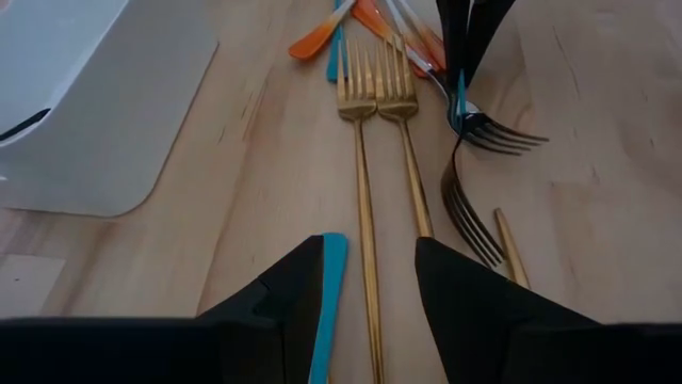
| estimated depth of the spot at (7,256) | 209 mm |
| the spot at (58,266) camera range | 202 mm |
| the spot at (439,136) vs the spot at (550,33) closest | The spot at (439,136) |
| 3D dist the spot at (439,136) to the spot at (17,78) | 313 mm |
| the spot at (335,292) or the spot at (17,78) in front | The spot at (335,292) |
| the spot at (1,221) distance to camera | 223 mm |
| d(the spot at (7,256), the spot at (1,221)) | 30 mm |
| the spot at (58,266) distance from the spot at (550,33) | 364 mm |
